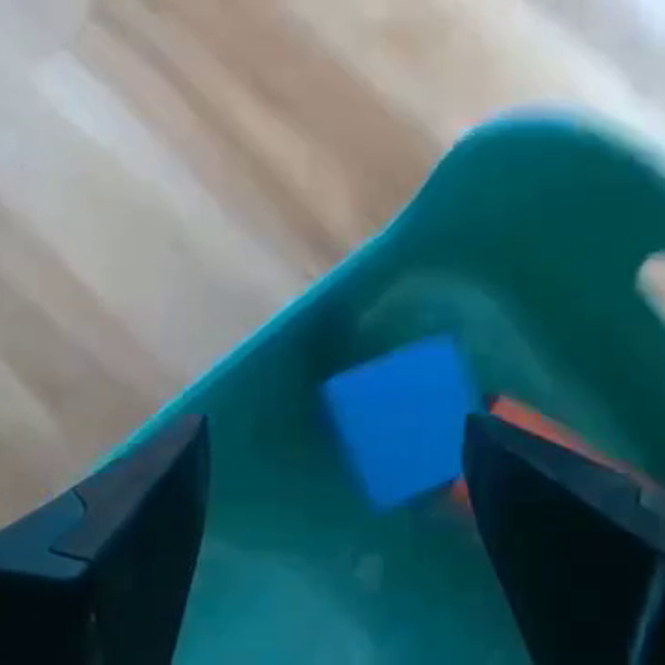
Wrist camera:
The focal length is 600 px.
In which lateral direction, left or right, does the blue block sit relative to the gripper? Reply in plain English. To grasp the blue block, the jaws have to slide right.
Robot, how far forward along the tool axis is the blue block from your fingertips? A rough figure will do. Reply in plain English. The approach depth from the fingertips to the blue block is about 0.03 metres.
